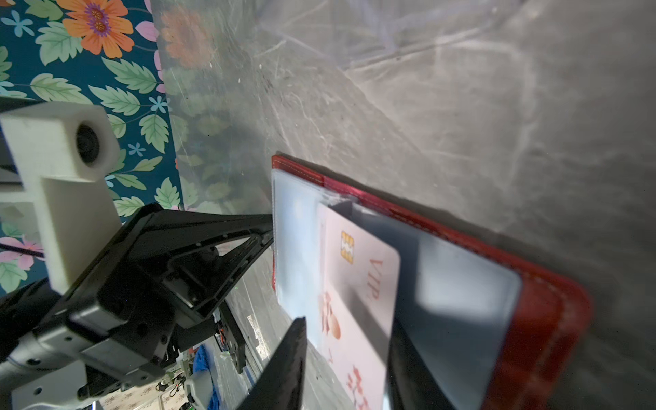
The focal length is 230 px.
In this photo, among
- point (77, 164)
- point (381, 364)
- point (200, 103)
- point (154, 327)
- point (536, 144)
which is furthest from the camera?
point (200, 103)

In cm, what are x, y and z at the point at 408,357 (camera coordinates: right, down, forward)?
(2.0, 4.6, 7.1)

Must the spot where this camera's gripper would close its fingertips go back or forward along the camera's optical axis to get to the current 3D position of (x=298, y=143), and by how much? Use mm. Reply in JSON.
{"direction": "forward", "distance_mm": 43}

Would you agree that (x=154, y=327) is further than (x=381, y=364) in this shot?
Yes

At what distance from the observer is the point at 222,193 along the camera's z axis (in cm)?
27.6

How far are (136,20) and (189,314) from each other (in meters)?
0.555

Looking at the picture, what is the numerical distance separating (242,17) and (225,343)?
0.424m

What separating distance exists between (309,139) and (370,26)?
5.8 centimetres

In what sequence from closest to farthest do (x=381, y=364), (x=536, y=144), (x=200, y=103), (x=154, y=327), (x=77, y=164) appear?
(x=536, y=144), (x=381, y=364), (x=77, y=164), (x=154, y=327), (x=200, y=103)

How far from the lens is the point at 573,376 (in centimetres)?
6.1

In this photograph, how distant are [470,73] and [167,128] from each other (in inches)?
25.16

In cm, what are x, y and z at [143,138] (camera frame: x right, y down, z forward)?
(-43.6, -12.2, 50.3)

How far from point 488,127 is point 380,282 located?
5.8 cm

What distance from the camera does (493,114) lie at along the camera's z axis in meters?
0.063

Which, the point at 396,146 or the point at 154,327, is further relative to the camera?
the point at 154,327

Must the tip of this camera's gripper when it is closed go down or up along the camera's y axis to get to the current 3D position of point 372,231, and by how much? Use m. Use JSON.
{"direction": "up", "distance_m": 0.037}

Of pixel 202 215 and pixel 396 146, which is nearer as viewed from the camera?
pixel 396 146

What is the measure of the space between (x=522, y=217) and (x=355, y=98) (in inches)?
2.82

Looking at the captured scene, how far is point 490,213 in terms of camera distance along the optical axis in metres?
0.069

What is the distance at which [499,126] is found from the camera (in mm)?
63

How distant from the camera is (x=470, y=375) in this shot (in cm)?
8.0

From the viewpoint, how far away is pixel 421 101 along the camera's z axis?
0.078 m

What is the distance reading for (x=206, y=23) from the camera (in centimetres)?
21.2

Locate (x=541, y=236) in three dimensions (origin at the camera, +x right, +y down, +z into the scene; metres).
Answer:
(0.052, 0.010, 0.061)

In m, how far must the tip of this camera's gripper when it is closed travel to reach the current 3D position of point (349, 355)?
0.017

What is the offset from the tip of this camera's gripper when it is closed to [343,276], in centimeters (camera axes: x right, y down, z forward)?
(0.1, -1.9, 0.6)

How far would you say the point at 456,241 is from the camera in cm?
7.7
